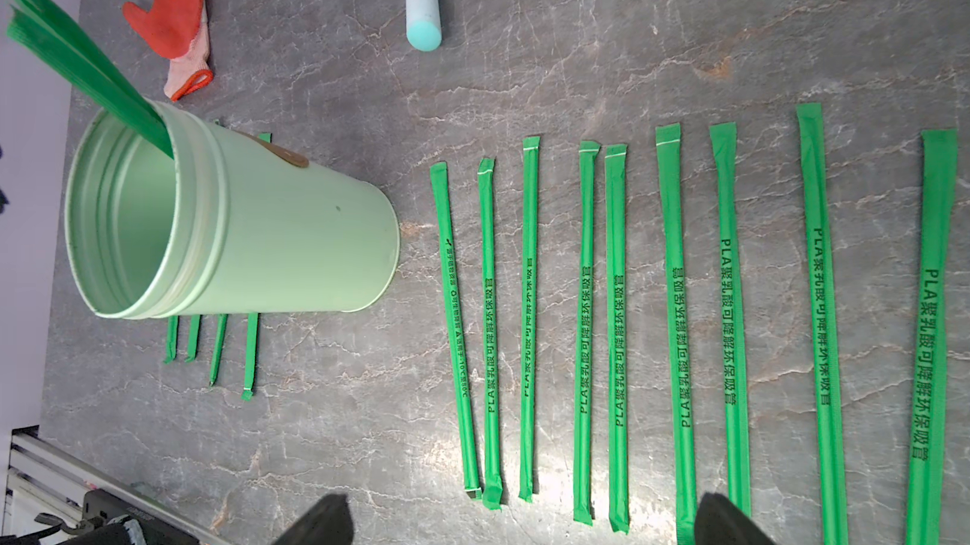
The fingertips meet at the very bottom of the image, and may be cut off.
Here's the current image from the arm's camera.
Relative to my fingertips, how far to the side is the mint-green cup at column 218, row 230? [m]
Roughly 0.151 metres left for the mint-green cup at column 218, row 230.
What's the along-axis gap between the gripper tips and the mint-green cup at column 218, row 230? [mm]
About 128 millimetres.
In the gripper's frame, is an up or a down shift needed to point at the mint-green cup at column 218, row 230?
For pointing at the mint-green cup at column 218, row 230, the required vertical shift in the end effector's frame is up.
